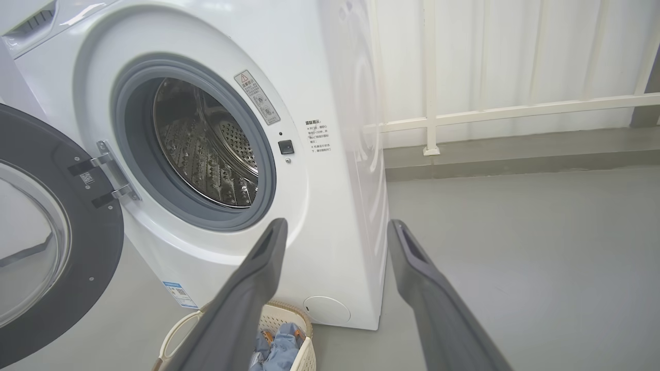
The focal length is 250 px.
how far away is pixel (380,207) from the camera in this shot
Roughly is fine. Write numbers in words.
Sixty-five centimetres.
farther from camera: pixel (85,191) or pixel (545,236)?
Pixel (545,236).
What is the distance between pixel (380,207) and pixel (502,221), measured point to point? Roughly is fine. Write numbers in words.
Forty-two centimetres.
